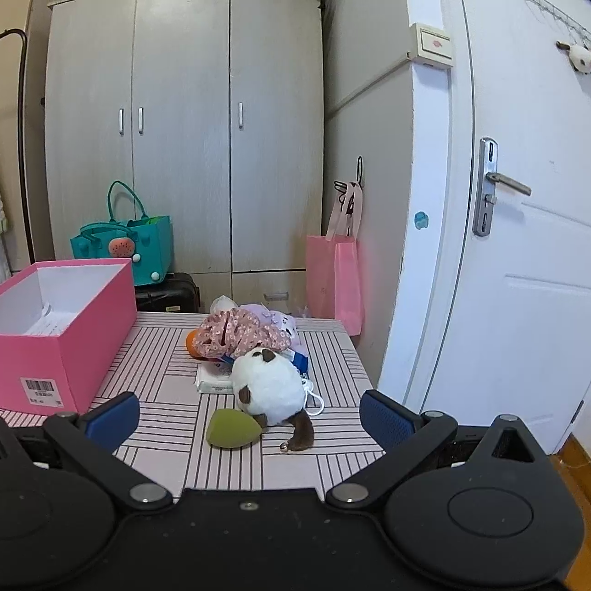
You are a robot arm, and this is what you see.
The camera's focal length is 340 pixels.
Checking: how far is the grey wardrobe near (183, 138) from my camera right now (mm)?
The grey wardrobe near (183, 138) sits about 1087 millimetres away.

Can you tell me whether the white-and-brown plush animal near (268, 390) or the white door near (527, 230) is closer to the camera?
The nearer one is the white-and-brown plush animal.

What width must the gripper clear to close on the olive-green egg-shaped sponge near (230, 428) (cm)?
It's about 5.5 centimetres across.

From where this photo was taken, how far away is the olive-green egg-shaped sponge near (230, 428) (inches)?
Its depth is about 12.9 inches.

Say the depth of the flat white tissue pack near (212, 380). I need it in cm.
The flat white tissue pack near (212, 380) sits about 40.8 centimetres away.

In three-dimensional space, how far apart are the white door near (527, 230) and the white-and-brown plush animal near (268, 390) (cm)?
76.4 centimetres or so.

